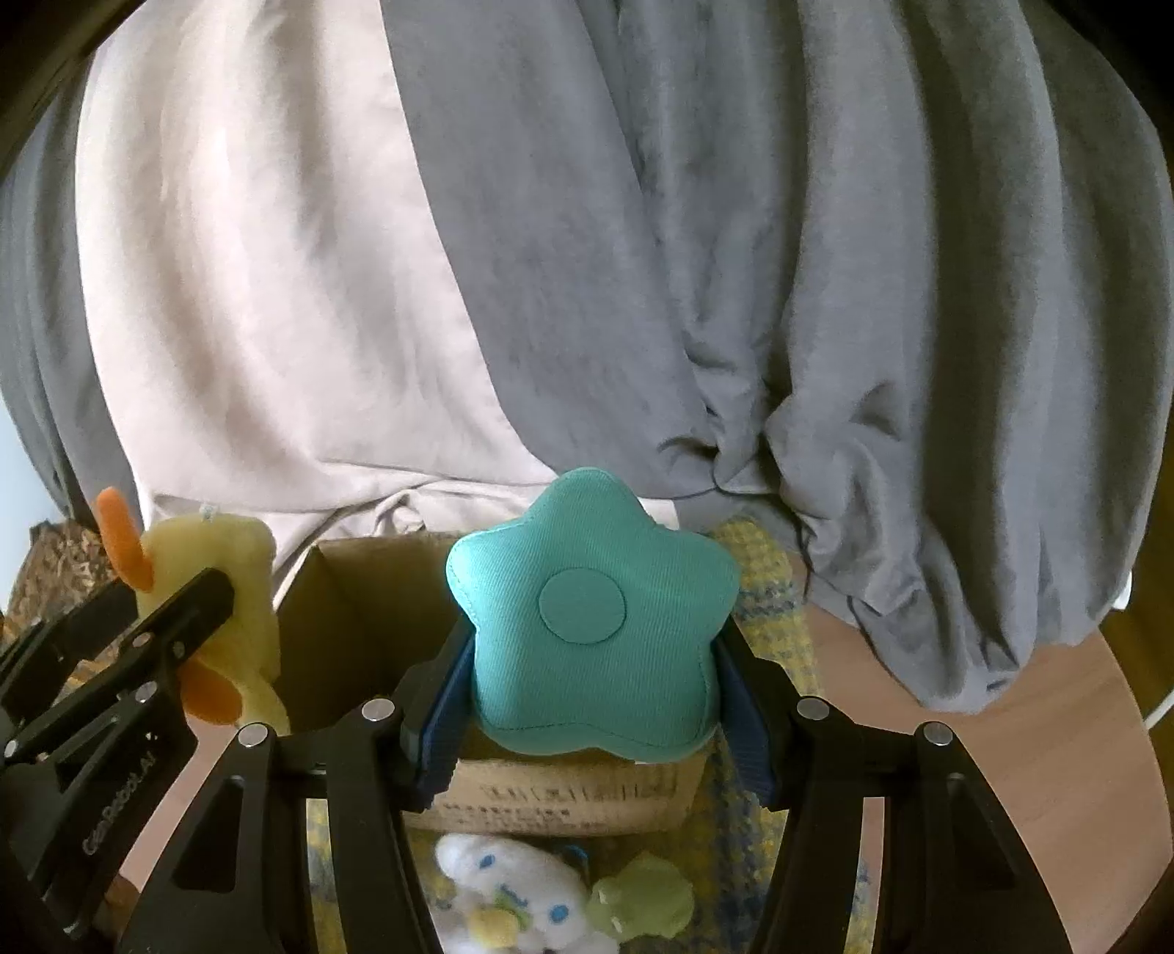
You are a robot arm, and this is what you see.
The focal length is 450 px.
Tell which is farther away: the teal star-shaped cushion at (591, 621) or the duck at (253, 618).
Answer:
duck
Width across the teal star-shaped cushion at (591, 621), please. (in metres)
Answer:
0.063
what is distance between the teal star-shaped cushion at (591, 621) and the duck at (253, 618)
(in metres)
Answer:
0.129
